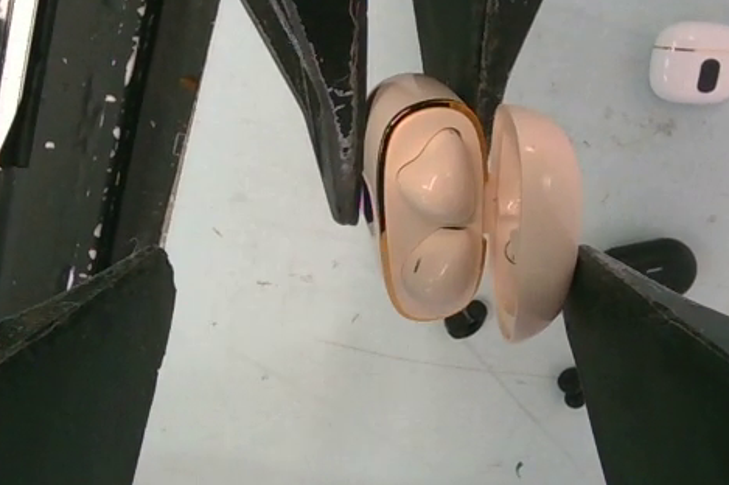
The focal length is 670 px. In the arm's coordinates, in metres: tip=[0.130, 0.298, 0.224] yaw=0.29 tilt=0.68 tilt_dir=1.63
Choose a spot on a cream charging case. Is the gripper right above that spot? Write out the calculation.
Cream charging case: at (465, 212)
Where the gripper would land: (364, 258)
Offset right in the picture ≈ 0.017 m
Offset up in the picture ≈ 0.015 m
Picture right, in the arm's axes = (cos(yaw), sin(yaw)) = (cos(0.29), sin(0.29)) = (0.958, 0.286)
Picture up, in the arm's axes = (-sin(yaw), cos(yaw)) = (-0.286, 0.958)
Move = offset right · picture right + offset up · picture up = 0.017 · (0.958, 0.286) + 0.015 · (-0.286, 0.958) = (0.012, 0.019) m
Target = tip + move = (0.130, 0.298) + (0.012, 0.019) = (0.142, 0.317) m
Length of the move = √(0.012² + 0.019²) = 0.022 m
Lined up (within 0.02 m)? 0.022 ≥ 0.02, so no
